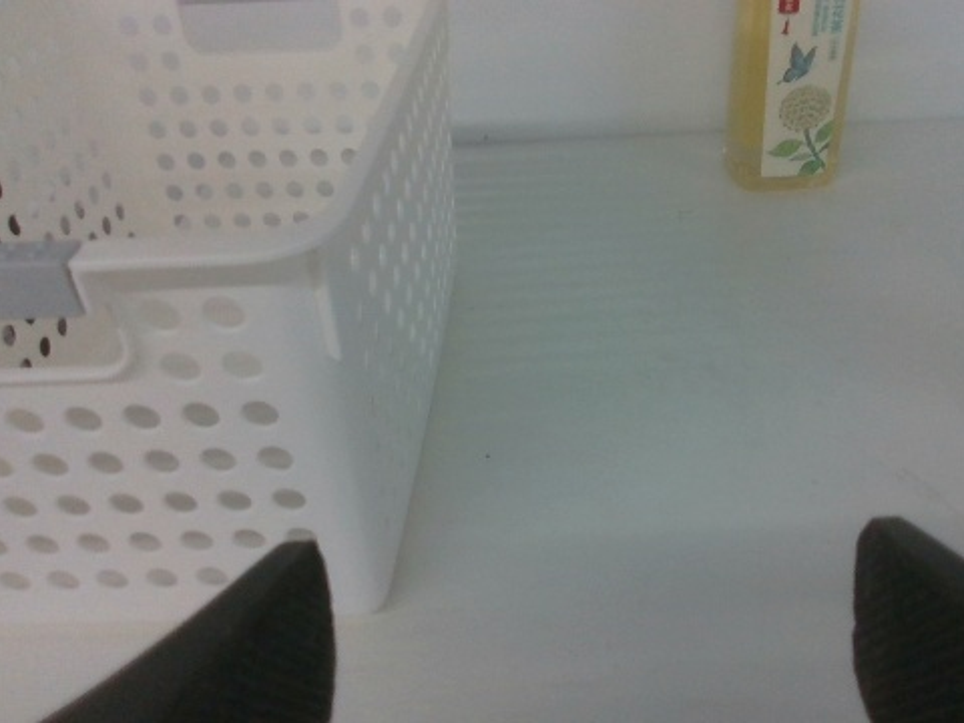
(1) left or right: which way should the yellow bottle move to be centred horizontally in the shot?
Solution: Left
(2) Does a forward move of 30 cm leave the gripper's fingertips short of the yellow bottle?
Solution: Yep
